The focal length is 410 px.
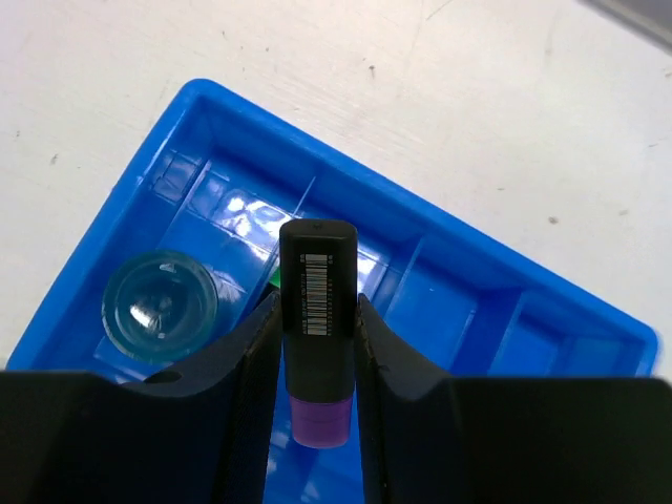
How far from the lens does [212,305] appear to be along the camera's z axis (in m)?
0.234

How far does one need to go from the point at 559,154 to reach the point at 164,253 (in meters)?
0.340

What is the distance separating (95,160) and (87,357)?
5.66 inches

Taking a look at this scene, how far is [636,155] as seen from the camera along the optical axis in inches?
14.99

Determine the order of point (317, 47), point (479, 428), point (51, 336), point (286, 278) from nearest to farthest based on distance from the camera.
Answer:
point (479, 428) < point (286, 278) < point (51, 336) < point (317, 47)

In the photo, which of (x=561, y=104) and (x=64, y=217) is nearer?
(x=64, y=217)

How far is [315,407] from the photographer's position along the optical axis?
0.139 meters

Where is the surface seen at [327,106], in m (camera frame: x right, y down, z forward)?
(-0.008, -0.125, 0.337)

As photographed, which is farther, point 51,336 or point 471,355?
point 471,355

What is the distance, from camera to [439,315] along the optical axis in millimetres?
329

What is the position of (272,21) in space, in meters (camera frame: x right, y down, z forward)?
(-0.053, -0.196, 0.337)

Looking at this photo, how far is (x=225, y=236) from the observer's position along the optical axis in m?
0.309

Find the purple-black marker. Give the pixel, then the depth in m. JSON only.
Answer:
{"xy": [316, 267], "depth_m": 0.132}

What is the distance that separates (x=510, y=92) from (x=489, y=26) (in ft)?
0.211

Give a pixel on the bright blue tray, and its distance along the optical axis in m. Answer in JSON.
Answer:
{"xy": [495, 306], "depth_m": 0.310}

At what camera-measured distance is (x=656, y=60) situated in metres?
0.395

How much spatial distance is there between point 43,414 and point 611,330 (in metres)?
0.325

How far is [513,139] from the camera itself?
362 millimetres

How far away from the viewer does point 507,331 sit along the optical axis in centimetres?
28.2
